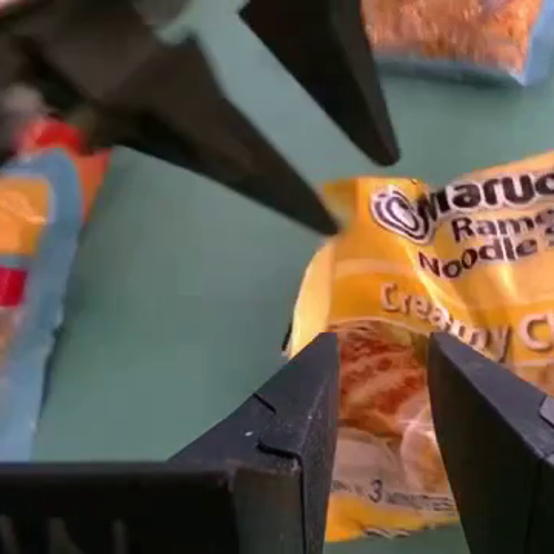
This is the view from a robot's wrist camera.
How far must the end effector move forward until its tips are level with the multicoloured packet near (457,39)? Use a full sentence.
The approach-axis offset between the TCP and the multicoloured packet near (457,39) is 15 centimetres.
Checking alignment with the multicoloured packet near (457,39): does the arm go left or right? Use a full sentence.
In this image, the multicoloured packet near (457,39) sits on the gripper's right.
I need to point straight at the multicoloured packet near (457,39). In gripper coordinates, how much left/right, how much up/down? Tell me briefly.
Shift 4 centimetres right and 8 centimetres up.
